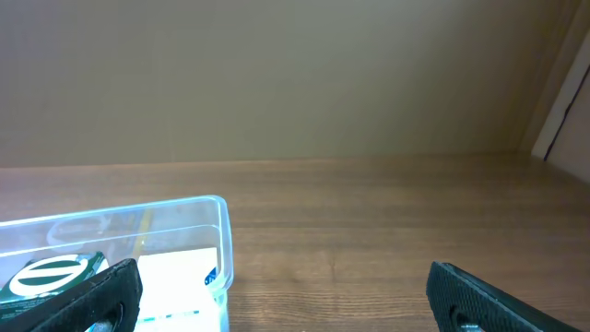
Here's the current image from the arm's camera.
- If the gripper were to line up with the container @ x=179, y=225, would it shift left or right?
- left
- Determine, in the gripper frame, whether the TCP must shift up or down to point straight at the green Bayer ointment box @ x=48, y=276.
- down
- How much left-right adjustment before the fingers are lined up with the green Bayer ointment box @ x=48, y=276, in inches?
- left: 8.5 inches
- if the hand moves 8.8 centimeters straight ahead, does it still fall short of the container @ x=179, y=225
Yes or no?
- yes
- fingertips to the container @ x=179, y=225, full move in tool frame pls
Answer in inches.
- left: 5.0 inches, down: 5.0 inches and forward: 7.9 inches
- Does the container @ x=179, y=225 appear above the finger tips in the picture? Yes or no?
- yes
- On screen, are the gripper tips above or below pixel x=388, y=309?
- above
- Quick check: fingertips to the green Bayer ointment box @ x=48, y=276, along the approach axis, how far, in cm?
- 12.4 centimeters
